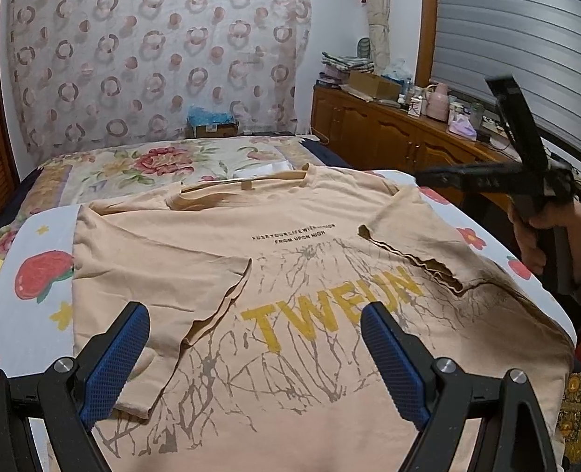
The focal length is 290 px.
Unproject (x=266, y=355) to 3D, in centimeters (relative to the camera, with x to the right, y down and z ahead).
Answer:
(-1.6, 8.6, 19.4)

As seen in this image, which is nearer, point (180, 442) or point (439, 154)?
point (180, 442)

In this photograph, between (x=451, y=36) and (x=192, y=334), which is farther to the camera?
(x=451, y=36)

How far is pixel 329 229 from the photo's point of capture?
33.5cm

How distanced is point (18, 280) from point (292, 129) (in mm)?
2206

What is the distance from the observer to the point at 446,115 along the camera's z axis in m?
1.434

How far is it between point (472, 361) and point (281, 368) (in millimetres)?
168

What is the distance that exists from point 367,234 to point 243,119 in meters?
1.915

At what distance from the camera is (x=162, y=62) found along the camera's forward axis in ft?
4.996

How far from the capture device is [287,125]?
2155mm

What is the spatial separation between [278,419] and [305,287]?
4.87 inches

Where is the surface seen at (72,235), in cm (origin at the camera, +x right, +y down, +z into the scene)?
(-25.1, 0.0, 26.5)

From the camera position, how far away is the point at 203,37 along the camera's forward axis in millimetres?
1533

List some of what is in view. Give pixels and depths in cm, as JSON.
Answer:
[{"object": "wooden cabinet", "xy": [383, 132], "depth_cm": 159.3}, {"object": "peach t-shirt", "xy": [299, 365], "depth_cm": 19.1}, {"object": "bed", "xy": [42, 337], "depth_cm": 15.8}]

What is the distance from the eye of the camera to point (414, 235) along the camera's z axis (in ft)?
1.122

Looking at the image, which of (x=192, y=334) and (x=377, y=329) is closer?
(x=377, y=329)

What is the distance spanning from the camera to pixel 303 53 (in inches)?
73.64

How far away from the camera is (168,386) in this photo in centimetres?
16.0
